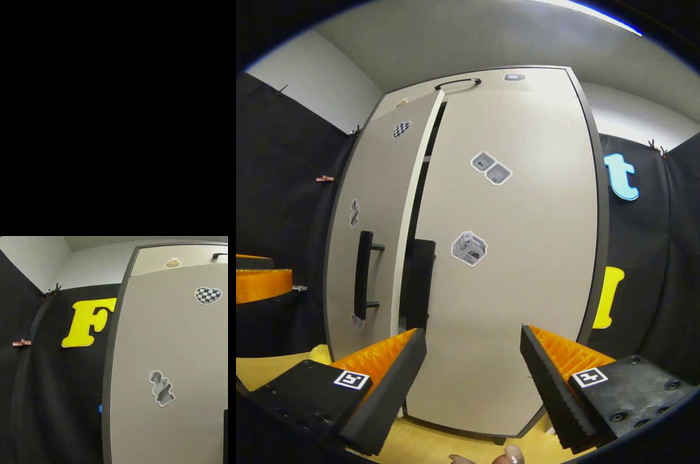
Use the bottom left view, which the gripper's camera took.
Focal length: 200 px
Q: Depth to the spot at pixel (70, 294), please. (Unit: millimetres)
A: 1173
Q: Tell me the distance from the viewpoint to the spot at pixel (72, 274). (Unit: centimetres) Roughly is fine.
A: 149
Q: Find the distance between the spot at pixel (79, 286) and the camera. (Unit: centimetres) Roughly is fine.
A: 131
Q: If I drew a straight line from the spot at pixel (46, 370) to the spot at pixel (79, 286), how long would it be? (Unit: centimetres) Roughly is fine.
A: 69
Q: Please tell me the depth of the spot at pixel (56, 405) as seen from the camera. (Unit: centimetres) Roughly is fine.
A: 91
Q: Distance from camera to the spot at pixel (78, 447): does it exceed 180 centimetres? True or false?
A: False.
